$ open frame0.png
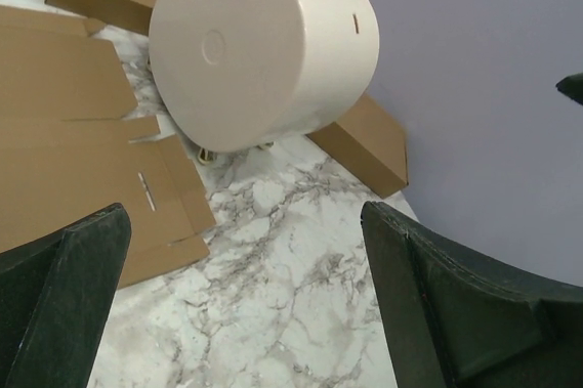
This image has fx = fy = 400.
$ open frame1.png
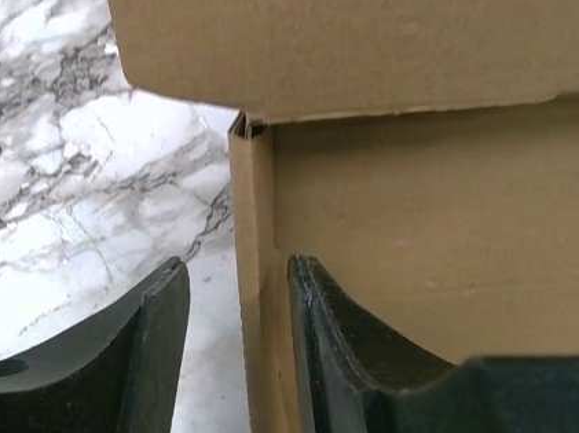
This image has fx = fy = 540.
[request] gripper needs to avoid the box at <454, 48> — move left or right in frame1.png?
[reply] left
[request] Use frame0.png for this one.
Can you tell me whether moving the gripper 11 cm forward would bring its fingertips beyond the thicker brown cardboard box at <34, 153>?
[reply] no
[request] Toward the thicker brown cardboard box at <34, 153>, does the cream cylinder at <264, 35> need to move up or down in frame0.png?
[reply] down
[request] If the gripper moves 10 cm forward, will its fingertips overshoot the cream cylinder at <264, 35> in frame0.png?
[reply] no
